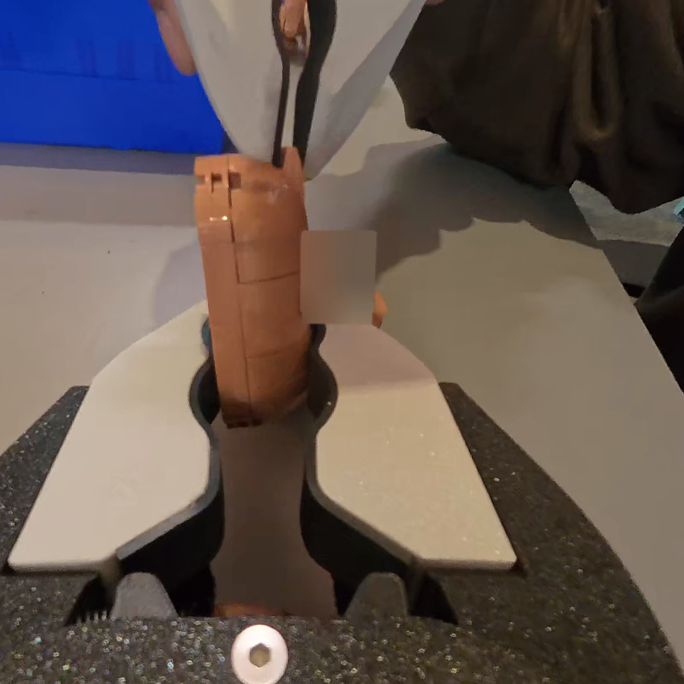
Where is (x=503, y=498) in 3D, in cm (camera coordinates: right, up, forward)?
(2.3, -2.4, 7.7)

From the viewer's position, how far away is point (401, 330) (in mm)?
253

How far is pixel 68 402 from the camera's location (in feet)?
0.27

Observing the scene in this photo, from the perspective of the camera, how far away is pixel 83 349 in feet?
0.65

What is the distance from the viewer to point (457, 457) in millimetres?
83

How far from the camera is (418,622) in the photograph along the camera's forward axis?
0.180ft

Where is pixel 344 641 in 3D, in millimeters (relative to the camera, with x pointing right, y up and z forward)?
(0, -33, 52)

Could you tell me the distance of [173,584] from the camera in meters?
0.07

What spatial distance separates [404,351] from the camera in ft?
0.35

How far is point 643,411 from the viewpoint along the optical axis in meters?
0.25

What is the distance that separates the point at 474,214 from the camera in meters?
0.35
